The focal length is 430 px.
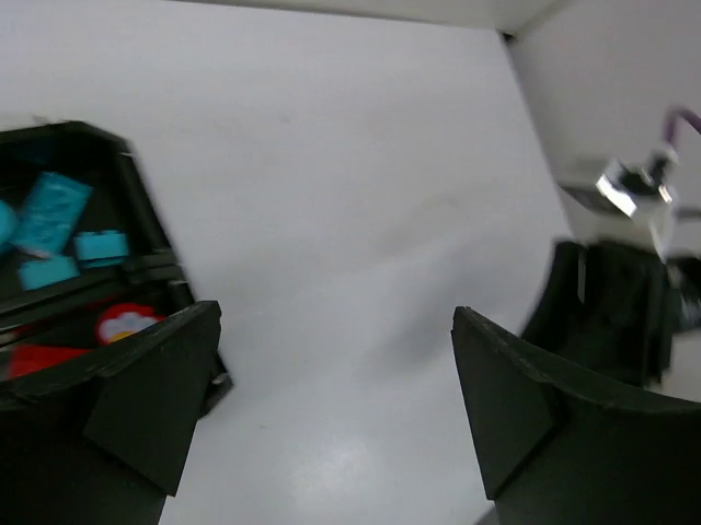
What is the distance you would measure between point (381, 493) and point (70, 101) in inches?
20.02

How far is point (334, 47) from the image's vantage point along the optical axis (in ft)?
1.903

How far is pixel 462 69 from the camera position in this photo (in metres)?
0.730

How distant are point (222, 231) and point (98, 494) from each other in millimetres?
379

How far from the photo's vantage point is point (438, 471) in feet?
1.735

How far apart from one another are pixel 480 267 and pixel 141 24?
52.5 centimetres

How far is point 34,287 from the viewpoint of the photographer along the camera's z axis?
29.2 centimetres

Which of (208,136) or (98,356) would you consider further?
(208,136)

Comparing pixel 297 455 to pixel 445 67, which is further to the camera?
pixel 445 67

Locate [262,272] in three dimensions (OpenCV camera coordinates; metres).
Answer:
(-0.093, 0.007, 0.456)

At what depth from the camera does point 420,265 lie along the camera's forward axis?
0.580 meters

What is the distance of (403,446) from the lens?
0.508 m

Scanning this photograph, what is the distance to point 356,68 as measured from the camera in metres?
0.593

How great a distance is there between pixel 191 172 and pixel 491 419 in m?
0.407

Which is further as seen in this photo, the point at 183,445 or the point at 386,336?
the point at 386,336

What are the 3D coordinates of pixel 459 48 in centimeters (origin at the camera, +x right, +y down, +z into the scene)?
(18.8, -37.6, 73.5)

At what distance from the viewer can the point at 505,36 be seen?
83.9 cm

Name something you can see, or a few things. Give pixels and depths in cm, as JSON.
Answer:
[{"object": "teal bricks", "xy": [55, 213], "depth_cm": 34.4}]
